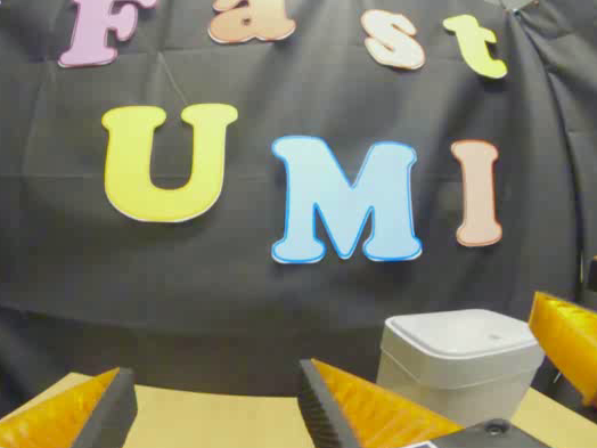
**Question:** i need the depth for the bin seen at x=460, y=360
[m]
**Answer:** About 0.449 m.

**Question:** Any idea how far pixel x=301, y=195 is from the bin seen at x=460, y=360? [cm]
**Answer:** About 60.1 cm.

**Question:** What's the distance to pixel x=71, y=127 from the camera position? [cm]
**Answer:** About 82.0 cm.

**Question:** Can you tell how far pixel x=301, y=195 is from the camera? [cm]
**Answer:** About 91.9 cm.

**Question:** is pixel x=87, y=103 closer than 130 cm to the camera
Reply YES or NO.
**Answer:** YES.

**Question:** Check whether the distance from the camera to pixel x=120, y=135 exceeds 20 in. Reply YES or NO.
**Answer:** YES.

